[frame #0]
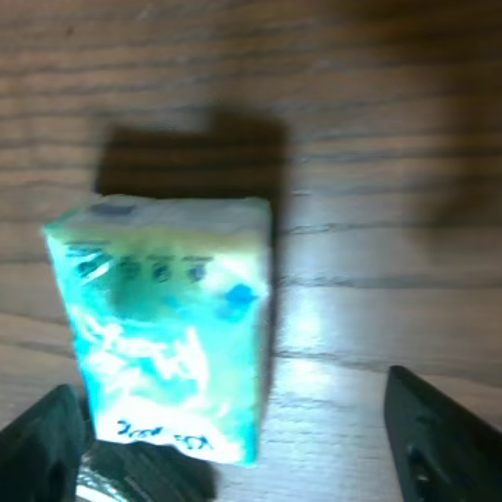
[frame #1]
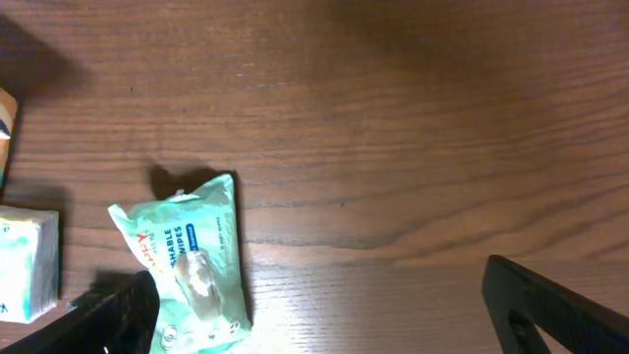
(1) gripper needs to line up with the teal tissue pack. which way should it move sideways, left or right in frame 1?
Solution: left
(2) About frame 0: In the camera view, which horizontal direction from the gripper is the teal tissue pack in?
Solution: left
